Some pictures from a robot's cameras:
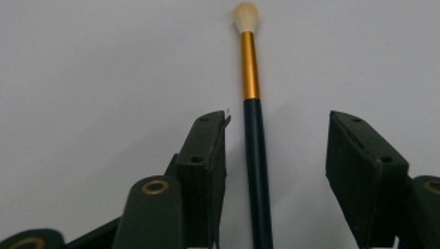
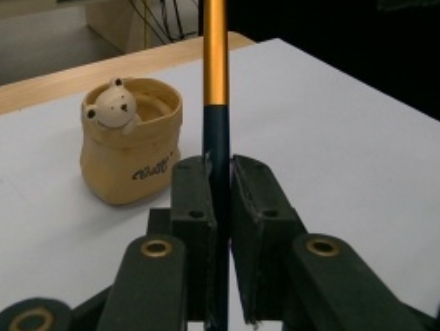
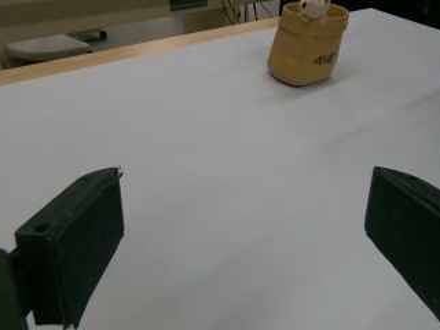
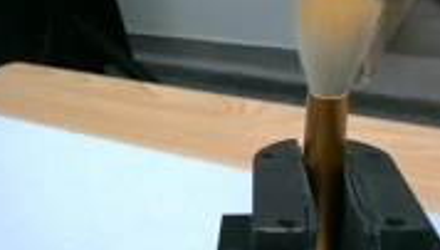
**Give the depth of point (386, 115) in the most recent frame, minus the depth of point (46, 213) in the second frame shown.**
1.053 m.

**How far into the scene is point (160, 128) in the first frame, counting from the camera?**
0.132 m.

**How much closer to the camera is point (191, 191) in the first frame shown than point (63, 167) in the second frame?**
0.253 m.

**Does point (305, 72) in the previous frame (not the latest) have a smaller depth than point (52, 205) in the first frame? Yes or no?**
No.

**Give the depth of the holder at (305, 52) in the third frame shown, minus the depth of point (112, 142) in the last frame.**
-0.053 m.

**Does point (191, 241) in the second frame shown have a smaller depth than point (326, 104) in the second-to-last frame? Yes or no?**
Yes.

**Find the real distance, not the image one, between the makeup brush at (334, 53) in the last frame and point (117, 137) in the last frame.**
0.350 m.

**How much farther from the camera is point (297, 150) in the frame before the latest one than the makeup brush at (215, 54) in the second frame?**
0.179 m.

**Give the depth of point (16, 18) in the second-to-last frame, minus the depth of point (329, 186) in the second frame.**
0.796 m.

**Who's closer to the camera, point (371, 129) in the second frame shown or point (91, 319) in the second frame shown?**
Point (91, 319) in the second frame shown.

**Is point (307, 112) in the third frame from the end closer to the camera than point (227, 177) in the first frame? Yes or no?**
No.

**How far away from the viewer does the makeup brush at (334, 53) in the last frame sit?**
0.086 m.

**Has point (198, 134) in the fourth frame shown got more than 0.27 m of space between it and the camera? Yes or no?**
Yes.

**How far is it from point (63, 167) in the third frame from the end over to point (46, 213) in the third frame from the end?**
0.054 m.

